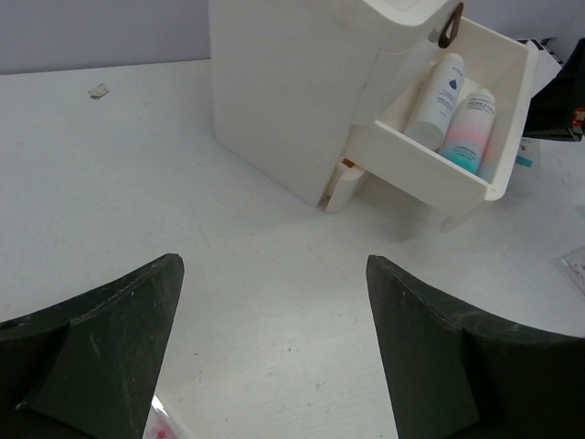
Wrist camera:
Identify the one closer to the camera: point [69, 27] or point [150, 382]. Reply in plain English.
=> Point [150, 382] is nearer the lens.
Depth estimate for point [411, 163], please. Round it. Reply in plain English.
=> Roughly 34 cm from the viewpoint.
What's the distance from my viewpoint to point [147, 411]? Round it. Reply in plain English.
=> Close to 12 cm.
Distance between point [41, 115] and point [150, 382] please
Round it. Reply in plain English.
=> 49 cm or so.
What distance is point [43, 378] from the camera at? Round it. Reply in plain English.
=> Approximately 7 cm.
How far from the camera would you say point [365, 100] is? Round it. Reply in plain English.
=> 30 cm, roughly.
From the camera, how far is point [41, 115]? Round it. Reply in plain English.
=> 47 cm from the camera.
